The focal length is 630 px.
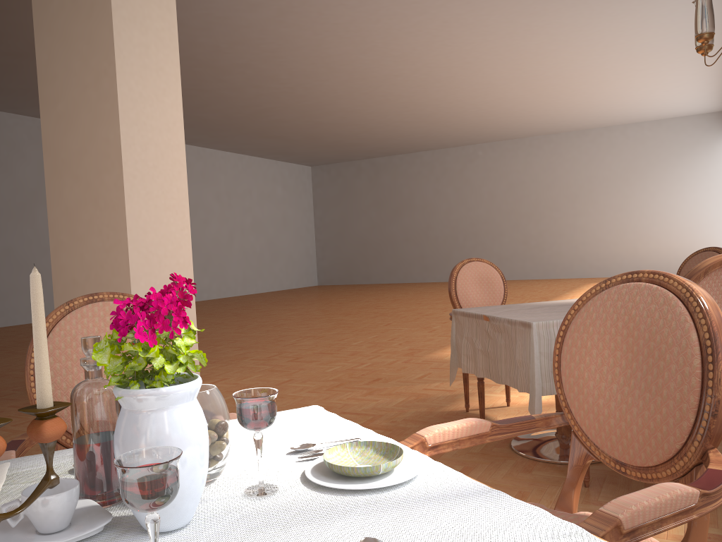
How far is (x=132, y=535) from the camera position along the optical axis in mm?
739

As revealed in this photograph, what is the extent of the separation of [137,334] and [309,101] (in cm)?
1206

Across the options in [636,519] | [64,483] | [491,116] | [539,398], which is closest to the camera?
[64,483]

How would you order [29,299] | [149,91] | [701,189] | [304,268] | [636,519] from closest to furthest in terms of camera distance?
1. [636,519]
2. [149,91]
3. [29,299]
4. [701,189]
5. [304,268]

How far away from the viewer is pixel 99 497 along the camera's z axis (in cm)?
81

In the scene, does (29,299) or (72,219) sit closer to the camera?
(72,219)

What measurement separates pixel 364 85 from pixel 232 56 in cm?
283

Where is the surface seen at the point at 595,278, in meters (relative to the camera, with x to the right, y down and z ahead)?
(6.25, -0.01, 16.66)

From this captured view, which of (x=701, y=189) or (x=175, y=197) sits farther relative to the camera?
(x=701, y=189)

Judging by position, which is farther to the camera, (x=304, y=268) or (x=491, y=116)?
(x=304, y=268)

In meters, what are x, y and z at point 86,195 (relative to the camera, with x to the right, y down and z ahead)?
(-2.10, -0.63, 4.79)

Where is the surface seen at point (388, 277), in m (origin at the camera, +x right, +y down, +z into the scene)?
(0.86, -0.03, 19.89)

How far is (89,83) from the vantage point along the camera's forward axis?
4.70 metres

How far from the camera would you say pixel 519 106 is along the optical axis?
13.6 meters

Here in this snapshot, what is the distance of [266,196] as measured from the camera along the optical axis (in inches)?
739

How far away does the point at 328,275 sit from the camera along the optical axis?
20.9 m

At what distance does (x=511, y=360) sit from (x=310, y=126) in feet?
41.2

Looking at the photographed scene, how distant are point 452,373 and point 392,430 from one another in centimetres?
51

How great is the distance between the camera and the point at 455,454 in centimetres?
303

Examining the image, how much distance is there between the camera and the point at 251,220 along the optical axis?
1812 centimetres

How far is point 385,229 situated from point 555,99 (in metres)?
7.79

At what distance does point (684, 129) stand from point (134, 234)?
1519 cm

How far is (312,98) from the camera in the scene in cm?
1194
